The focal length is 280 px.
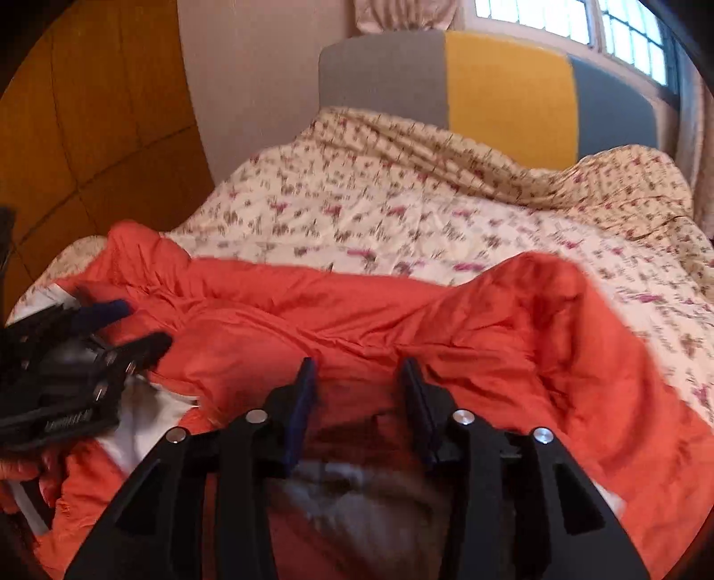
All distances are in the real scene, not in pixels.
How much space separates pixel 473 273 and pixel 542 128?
2.127 feet

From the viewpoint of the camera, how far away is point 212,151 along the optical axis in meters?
1.241

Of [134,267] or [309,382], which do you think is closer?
[309,382]

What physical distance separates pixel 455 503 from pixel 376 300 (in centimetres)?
10.3

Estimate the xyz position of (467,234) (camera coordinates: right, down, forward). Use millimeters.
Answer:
(135, -79, 311)

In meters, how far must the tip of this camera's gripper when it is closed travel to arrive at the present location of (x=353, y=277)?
0.052

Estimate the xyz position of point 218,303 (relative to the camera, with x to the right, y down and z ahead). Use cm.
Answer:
(-8.3, 0.2, 15.2)

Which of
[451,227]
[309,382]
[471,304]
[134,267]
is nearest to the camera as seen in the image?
[309,382]

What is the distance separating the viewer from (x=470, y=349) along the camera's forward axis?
4.16 inches

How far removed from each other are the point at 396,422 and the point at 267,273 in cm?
10.7

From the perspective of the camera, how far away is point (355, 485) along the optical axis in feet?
0.275

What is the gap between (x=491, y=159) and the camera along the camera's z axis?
0.525 meters

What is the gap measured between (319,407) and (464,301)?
8.2 centimetres

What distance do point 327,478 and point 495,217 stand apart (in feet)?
1.240

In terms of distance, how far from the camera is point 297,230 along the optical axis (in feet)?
1.238

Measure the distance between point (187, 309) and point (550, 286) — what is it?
0.206 m

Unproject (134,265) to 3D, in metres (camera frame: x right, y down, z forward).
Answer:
(-0.190, -0.029, 0.177)

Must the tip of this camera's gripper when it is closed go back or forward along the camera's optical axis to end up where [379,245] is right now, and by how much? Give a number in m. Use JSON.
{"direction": "forward", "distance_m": 0.201}

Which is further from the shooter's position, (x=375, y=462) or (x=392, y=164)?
(x=392, y=164)

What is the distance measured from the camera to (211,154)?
1.257 m

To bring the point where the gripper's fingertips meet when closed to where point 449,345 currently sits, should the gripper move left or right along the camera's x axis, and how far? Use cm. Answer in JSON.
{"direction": "right", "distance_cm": 4.0}

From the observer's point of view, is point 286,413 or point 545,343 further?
point 545,343

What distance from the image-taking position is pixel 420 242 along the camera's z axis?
31.8cm

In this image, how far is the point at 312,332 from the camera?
0.131 meters

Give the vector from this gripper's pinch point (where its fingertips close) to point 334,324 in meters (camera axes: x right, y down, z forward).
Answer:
(-0.012, -0.024, 0.006)

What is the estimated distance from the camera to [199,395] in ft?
0.349

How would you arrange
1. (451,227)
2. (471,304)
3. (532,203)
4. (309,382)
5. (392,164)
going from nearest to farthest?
(309,382)
(471,304)
(451,227)
(532,203)
(392,164)
